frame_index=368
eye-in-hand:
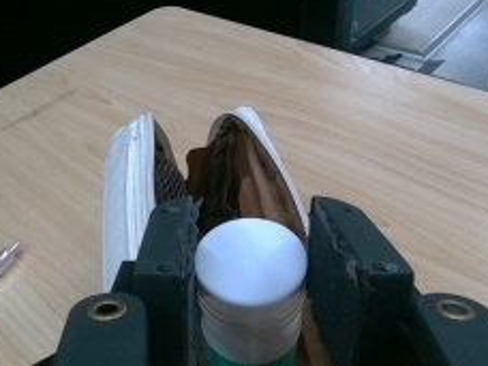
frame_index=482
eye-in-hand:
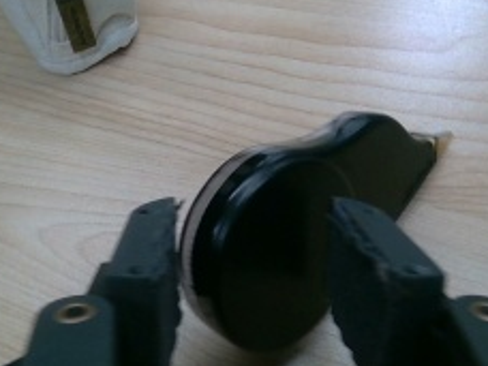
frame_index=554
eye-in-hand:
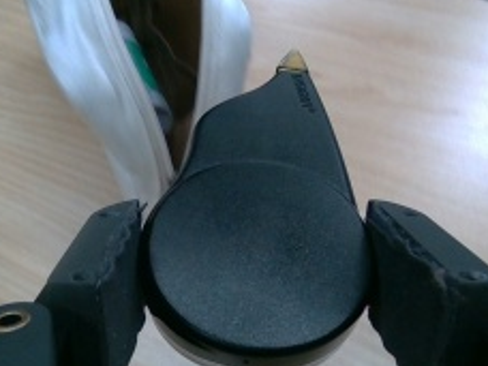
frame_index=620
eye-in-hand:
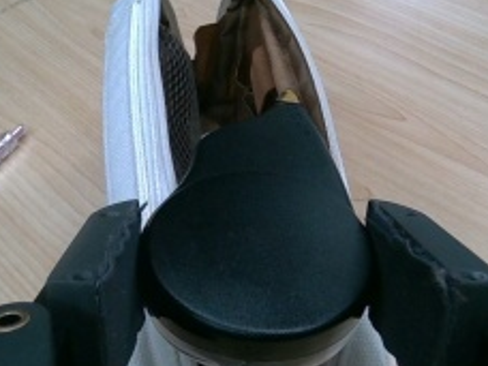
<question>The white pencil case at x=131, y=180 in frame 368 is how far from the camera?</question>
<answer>Around 0.183 m.</answer>
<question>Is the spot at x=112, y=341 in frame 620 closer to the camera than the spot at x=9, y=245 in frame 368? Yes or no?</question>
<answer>Yes.</answer>
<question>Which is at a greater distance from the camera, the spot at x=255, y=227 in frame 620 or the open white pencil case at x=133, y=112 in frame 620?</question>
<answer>The open white pencil case at x=133, y=112 in frame 620.</answer>
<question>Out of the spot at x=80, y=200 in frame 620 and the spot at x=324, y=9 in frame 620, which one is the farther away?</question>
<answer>The spot at x=324, y=9 in frame 620.</answer>
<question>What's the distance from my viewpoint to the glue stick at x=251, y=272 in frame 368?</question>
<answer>Around 0.093 m.</answer>
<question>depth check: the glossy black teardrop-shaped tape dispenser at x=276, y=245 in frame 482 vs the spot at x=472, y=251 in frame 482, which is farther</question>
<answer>The spot at x=472, y=251 in frame 482.</answer>
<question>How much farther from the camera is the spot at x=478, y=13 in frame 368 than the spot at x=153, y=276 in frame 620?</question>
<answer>1.846 m.</answer>
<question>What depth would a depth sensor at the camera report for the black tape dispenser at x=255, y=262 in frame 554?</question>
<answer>Around 0.086 m.</answer>
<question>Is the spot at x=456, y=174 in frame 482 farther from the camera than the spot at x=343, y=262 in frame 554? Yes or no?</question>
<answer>Yes.</answer>
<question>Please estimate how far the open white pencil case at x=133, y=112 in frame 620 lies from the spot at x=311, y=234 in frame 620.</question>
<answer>Around 0.082 m.</answer>
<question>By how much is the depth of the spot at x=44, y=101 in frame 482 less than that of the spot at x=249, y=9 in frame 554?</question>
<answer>0.179 m.</answer>
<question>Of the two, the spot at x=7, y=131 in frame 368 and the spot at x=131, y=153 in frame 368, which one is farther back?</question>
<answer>The spot at x=7, y=131 in frame 368.</answer>
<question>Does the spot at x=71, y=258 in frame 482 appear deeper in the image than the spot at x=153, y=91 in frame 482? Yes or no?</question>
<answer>No.</answer>
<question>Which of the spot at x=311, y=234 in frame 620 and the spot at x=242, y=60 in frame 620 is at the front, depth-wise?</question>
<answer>The spot at x=311, y=234 in frame 620.</answer>
